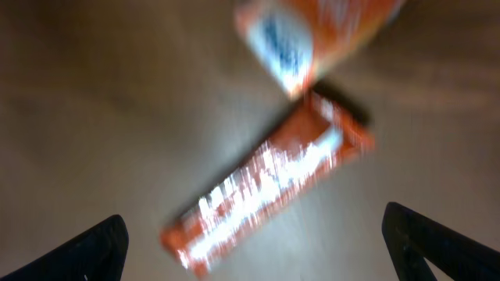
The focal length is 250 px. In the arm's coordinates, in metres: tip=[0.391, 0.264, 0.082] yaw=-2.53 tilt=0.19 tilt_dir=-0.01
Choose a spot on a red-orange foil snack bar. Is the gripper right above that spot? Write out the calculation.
Red-orange foil snack bar: at (318, 137)
Going straight down, the gripper lands at: (266, 156)
Gap right in the picture ≈ 0.031 m
Gap up in the picture ≈ 0.018 m
Picture right, in the arm's axes = (cos(yaw), sin(yaw)) = (cos(-2.53), sin(-2.53)) = (-0.819, -0.574)
Picture up, in the arm's axes = (-sin(yaw), cos(yaw)) = (0.574, -0.819)
Move = gap right · picture right + gap up · picture up = 0.031 · (-0.819, -0.574) + 0.018 · (0.574, -0.819) = (-0.015, -0.033) m
Goal = tip + move = (0.391, 0.264) + (-0.015, -0.033) = (0.376, 0.231) m
Length of the move = √((-0.015)² + (-0.033)²) = 0.036 m
Lined up (within 0.02 m)? 0.036 ≥ 0.02, so no
